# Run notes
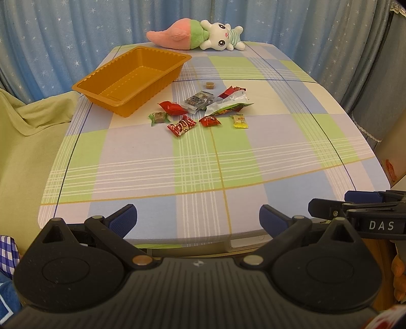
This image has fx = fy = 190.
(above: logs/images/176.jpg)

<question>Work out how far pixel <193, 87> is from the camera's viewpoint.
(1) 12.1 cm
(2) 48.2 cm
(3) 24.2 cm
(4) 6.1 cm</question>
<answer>2</answer>
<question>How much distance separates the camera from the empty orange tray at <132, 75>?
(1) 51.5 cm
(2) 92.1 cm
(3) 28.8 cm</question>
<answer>1</answer>
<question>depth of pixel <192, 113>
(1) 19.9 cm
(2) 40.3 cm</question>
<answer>2</answer>
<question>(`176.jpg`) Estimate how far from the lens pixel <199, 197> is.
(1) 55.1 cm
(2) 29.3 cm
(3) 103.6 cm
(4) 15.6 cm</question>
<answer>2</answer>
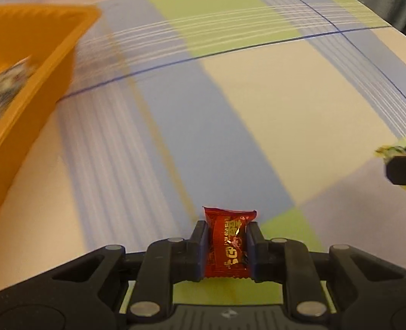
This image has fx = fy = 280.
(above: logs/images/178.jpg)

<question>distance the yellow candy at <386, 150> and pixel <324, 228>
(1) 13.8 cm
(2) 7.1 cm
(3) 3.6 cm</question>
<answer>2</answer>
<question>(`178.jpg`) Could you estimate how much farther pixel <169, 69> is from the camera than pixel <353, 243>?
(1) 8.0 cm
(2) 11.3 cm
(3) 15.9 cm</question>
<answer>1</answer>
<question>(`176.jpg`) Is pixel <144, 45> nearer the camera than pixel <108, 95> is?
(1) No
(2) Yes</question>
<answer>1</answer>
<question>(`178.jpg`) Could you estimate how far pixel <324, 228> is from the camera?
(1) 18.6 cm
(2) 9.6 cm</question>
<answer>1</answer>
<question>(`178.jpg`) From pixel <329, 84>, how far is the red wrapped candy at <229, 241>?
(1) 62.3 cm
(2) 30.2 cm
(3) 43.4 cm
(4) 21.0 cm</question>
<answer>4</answer>
